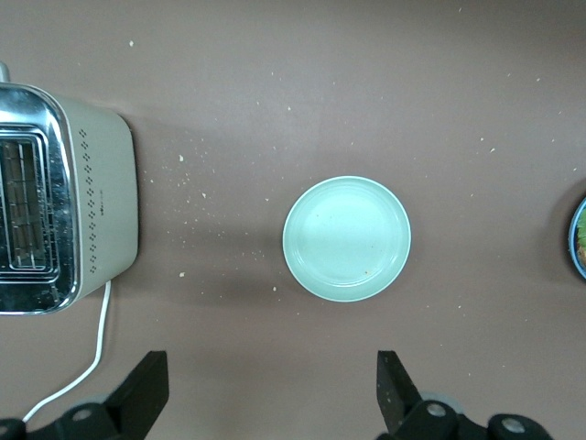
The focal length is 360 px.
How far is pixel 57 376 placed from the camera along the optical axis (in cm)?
59.4

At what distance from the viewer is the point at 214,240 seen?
1.854ft

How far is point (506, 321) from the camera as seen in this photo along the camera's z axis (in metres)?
0.60

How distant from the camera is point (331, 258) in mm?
569

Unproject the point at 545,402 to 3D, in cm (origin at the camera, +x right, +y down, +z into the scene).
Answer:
(44.4, 31.8, 62.7)

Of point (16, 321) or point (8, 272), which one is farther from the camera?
point (16, 321)

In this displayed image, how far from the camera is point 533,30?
524mm

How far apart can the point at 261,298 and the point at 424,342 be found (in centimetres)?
28.8

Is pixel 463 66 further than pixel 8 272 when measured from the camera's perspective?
Yes

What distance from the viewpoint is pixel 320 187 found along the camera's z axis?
21.27 inches

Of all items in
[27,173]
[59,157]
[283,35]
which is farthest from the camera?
[283,35]

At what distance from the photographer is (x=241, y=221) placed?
1.841 ft

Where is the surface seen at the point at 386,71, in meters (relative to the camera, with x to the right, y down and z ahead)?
(0.136, -0.229, 0.529)

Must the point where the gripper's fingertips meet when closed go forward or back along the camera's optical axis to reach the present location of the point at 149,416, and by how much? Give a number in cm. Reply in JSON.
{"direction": "back", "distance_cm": 3.4}

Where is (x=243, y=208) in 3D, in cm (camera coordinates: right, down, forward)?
(-8.3, -2.4, 55.8)

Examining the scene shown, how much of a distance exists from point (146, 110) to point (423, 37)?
1.400ft

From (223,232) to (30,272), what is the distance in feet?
0.84

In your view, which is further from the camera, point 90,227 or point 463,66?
point 463,66

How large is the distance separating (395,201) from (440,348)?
27.5 centimetres

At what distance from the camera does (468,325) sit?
60.0 cm

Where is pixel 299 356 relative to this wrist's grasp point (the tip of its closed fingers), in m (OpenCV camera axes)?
(0.017, 0.162, 0.438)

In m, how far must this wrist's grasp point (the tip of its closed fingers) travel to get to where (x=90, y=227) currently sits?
0.34

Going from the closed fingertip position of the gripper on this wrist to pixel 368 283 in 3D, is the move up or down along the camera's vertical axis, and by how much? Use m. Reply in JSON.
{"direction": "down", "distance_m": 0.034}

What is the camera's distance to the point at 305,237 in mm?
562

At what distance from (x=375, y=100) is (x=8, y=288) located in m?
0.53

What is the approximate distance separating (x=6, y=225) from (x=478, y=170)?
62.8 cm

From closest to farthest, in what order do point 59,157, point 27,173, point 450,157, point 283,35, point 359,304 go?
point 59,157
point 27,173
point 283,35
point 450,157
point 359,304
